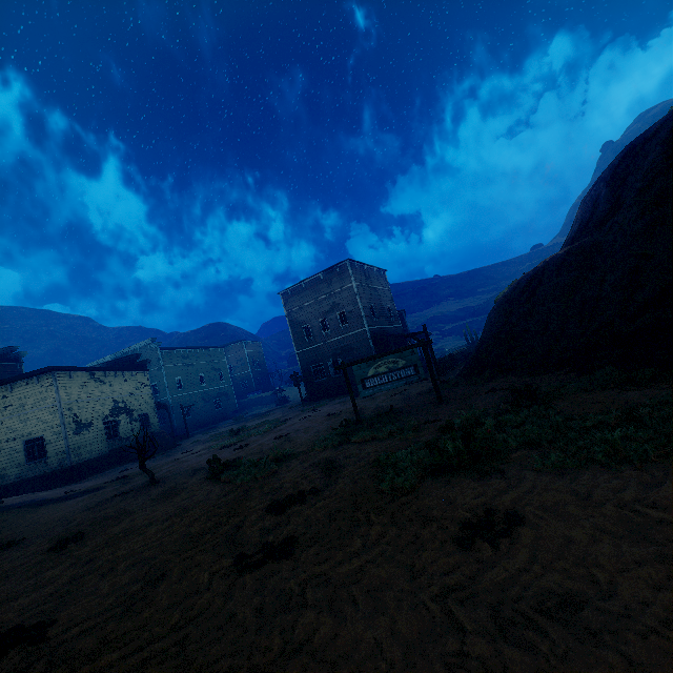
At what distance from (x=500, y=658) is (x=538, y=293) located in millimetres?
11820

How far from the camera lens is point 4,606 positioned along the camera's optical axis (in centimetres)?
482

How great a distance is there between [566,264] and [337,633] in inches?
461

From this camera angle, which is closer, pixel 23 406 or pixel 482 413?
pixel 482 413

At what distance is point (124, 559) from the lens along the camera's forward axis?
5344 mm

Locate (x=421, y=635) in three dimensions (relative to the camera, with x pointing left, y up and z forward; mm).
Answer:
(-595, -2101, 2363)

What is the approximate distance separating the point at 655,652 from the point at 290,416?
21.9 m

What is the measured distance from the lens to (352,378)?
29.3 m

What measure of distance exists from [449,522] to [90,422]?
2707 cm

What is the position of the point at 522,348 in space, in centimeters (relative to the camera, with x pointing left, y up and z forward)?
(-654, -43, 1185)

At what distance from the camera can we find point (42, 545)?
7641mm

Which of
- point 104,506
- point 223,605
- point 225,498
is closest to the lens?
point 223,605

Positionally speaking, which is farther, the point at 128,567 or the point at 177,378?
the point at 177,378

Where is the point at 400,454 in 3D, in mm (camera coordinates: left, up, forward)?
(-1184, -2201, 6262)

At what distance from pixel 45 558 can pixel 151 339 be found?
134 feet

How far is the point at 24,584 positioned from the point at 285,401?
4303 centimetres

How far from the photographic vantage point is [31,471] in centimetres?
2092

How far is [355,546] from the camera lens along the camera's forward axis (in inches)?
148

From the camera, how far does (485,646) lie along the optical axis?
82.8 inches

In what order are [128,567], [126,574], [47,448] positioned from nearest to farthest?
[126,574]
[128,567]
[47,448]

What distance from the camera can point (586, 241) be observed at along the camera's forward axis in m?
10.1

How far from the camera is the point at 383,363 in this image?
11.7 m

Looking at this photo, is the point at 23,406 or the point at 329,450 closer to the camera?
the point at 329,450
